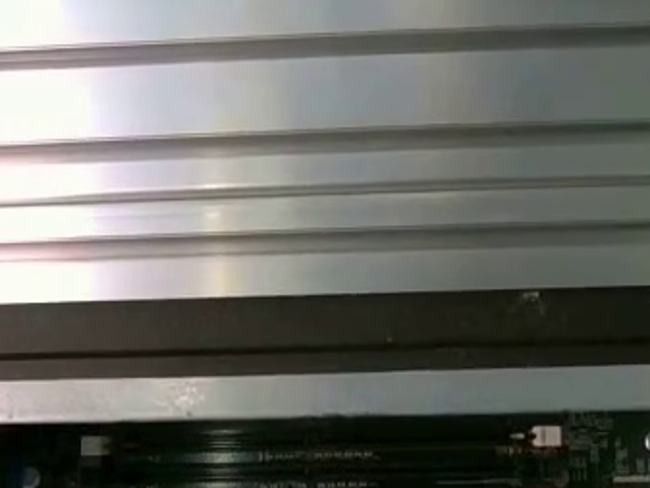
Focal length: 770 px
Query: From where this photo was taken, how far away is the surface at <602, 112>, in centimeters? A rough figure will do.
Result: 30 cm
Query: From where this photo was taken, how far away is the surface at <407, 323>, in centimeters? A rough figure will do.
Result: 11 cm
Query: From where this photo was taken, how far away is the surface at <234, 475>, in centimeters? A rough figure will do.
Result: 26 cm
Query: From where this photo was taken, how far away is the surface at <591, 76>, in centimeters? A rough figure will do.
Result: 30 cm
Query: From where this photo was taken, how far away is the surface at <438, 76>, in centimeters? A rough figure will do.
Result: 31 cm
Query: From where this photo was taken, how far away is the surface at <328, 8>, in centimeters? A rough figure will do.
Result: 32 cm
